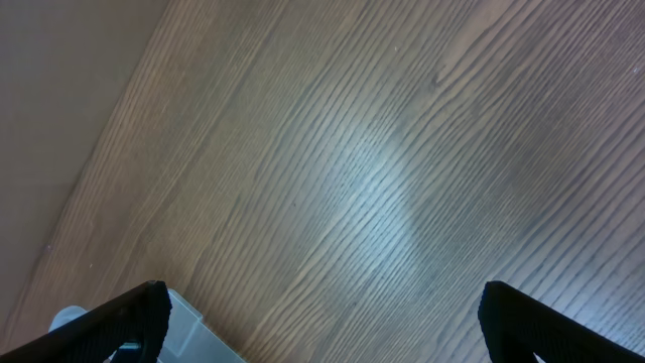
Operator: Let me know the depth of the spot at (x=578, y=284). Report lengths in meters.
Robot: Roughly 0.305 m.
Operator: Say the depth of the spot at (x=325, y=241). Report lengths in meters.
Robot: Roughly 0.385 m.
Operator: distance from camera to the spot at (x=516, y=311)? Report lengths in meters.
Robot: Roughly 0.075 m.
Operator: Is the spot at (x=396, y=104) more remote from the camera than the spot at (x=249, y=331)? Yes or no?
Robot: No.
